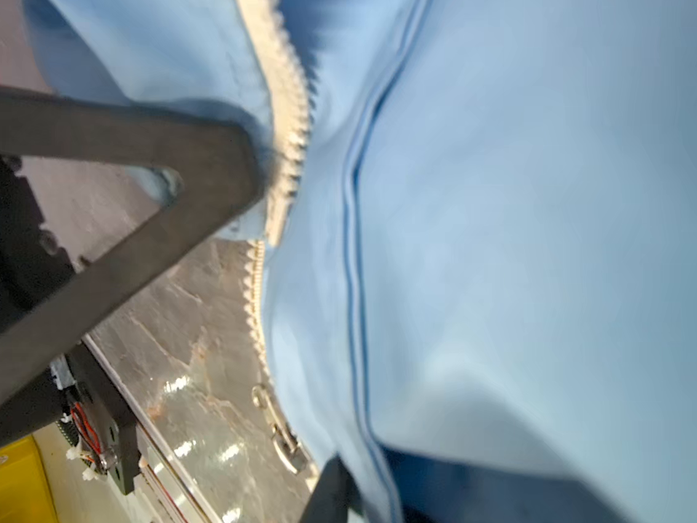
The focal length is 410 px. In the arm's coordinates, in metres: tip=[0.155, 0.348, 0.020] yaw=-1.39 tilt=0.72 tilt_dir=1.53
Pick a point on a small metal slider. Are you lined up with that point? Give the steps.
Small metal slider: pixel (281, 439)
Spot straight below the gripper: (366, 482)
Error right in the picture ~ -0.043 m
Error up in the picture ~ -0.020 m (measured parallel to the ground, though from here the point appears above the landing spot)
Picture right, in the arm's axes = (cos(yaw), sin(yaw)) = (cos(-1.39), sin(-1.39)) = (0.180, -0.984)
Picture up, in the arm's axes = (-sin(yaw), cos(yaw)) = (0.984, 0.180)
Move = error right * picture right + error up * picture up = -0.043 * (0.180, -0.984) + (-0.020) * (0.984, 0.180) = (-0.027, 0.039) m
New position = tip + move = (0.155, 0.348) + (-0.027, 0.039) = (0.128, 0.387) m
Length of the move = sqrt((-0.027)**2 + 0.039**2) = 0.047 m
Lined up (within 0.02 m)? 0.047 >= 0.02, so no
